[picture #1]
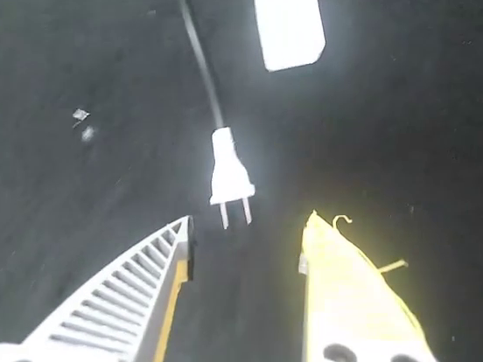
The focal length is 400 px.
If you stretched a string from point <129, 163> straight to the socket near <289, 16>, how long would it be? around 11.7 cm
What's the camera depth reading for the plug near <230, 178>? around 21.0 cm
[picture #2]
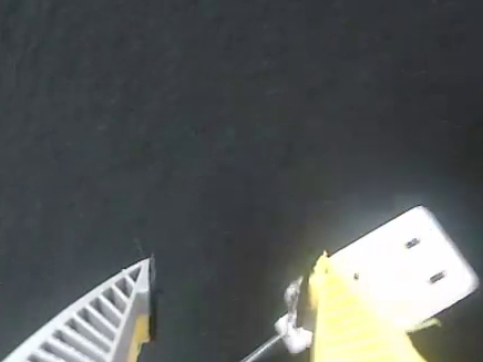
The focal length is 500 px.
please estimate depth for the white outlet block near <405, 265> around 15.7 cm
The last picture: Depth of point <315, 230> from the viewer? around 17.6 cm
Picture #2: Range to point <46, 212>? around 17.8 cm
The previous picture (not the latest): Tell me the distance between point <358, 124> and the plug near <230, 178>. around 7.5 cm
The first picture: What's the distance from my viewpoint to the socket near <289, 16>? around 19.9 cm
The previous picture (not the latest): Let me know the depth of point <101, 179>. around 22.5 cm
